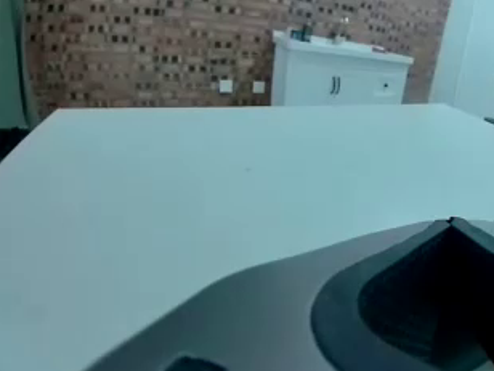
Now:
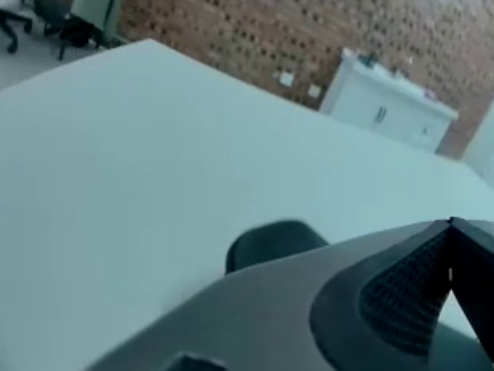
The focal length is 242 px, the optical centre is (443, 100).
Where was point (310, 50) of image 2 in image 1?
[238, 47]
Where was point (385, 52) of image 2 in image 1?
[317, 20]
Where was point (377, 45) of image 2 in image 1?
[307, 16]
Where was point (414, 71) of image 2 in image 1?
[354, 30]
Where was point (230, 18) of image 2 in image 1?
[145, 48]
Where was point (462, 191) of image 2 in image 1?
[445, 131]
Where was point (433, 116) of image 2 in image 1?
[389, 68]
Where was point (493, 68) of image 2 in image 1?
[433, 3]
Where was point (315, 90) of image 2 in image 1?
[259, 86]
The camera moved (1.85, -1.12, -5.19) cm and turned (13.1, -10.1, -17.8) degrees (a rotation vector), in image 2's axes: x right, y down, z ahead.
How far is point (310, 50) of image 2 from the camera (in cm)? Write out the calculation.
In image 1: (238, 47)
Lens distortion: too large to triangulate
Depth ~ 176.9 cm
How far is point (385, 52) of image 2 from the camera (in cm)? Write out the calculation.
In image 1: (317, 20)
Lens distortion: too large to triangulate
Depth ~ 209.8 cm
